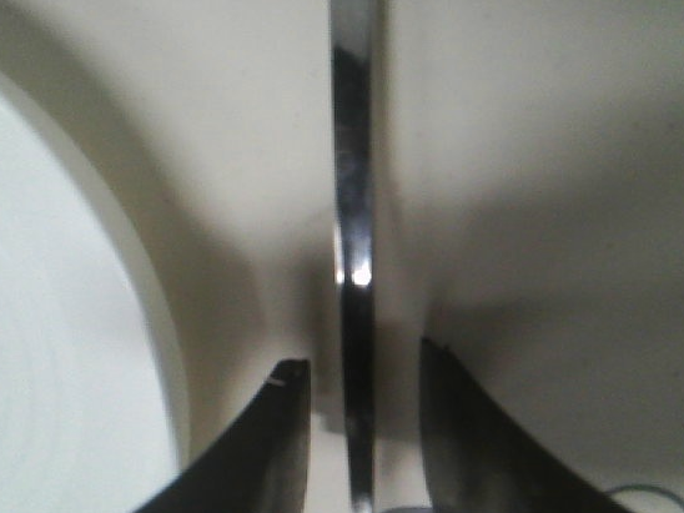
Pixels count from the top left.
Need the left-right offset of the white plate @ [69, 431] wrt the fingertips. Roughly is fine.
7cm left
1cm forward along the gripper axis — would that still leave it short of the white plate @ [69, 431]?
yes
Camera frame question: should the TCP go up or down to point at the white plate @ [69, 431]?
down
